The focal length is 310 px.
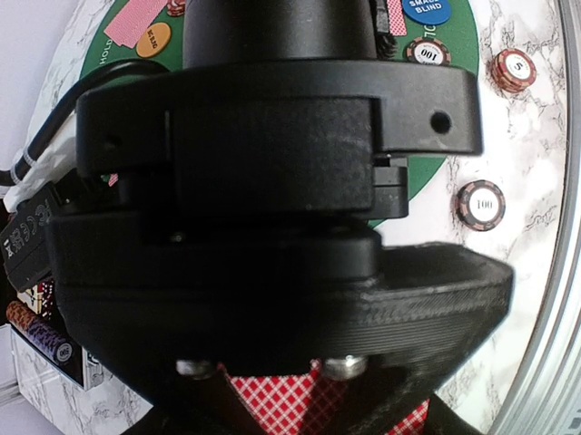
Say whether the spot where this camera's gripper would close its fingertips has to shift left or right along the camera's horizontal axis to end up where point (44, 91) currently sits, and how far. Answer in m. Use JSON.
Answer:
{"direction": "left", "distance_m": 0.404}

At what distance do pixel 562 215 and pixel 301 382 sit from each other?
277 mm

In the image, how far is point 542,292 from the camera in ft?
0.68

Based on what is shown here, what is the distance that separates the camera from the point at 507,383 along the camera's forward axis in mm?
210

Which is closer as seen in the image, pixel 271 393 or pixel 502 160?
pixel 271 393

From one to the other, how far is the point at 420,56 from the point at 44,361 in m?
0.63

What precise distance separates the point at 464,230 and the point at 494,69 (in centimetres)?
15.0

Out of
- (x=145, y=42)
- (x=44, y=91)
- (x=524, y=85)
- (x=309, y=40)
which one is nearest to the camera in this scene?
(x=309, y=40)

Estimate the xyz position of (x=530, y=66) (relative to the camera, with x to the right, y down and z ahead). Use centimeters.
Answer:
(21.0, -14.1, 19.3)

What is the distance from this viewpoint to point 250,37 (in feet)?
0.18

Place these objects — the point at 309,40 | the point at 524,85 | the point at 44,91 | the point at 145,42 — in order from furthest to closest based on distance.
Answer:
1. the point at 44,91
2. the point at 145,42
3. the point at 524,85
4. the point at 309,40

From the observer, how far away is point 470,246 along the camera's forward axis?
8.79 inches

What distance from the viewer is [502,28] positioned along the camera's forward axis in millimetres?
212

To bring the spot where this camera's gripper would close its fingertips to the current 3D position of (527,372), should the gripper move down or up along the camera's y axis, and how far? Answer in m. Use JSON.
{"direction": "down", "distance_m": 0.086}

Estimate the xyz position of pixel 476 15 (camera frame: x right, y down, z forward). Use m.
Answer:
(0.178, -0.205, 0.218)

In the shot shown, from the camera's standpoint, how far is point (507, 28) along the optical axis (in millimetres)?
211

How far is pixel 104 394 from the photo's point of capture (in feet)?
1.00

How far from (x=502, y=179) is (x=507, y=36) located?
0.15 meters

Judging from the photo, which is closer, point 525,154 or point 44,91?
point 525,154

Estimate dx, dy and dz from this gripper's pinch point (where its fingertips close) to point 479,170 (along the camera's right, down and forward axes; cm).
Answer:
(15.2, -9.7, 12.8)

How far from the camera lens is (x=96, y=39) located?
0.32 meters

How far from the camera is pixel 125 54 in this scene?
30.0cm

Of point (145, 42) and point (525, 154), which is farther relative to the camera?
point (145, 42)

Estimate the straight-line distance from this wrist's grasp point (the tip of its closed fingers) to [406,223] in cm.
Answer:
17.5

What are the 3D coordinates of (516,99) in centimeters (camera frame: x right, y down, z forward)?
(19.9, -11.3, 21.2)

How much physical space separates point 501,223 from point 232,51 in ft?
0.81

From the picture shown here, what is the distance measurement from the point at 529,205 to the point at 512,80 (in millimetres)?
109
